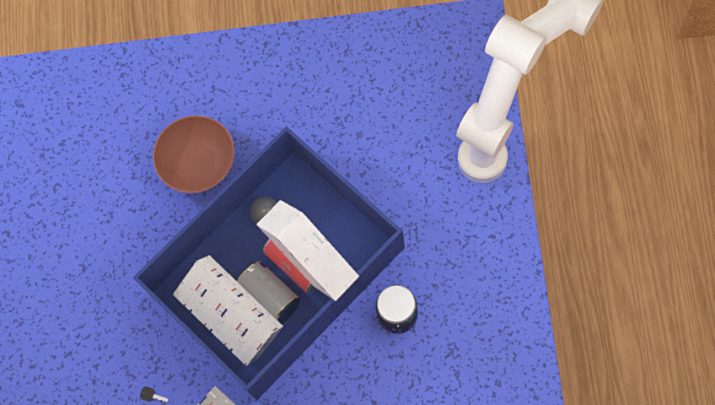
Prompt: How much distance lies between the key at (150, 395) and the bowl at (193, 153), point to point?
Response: 48 cm.

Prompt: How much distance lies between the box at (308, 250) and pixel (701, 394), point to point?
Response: 134 cm.

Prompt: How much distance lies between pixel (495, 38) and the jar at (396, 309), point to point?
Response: 52 cm.

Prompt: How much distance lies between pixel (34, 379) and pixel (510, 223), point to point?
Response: 95 cm.

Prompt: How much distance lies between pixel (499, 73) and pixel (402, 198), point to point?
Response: 39 cm.

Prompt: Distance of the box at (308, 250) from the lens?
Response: 214 cm.

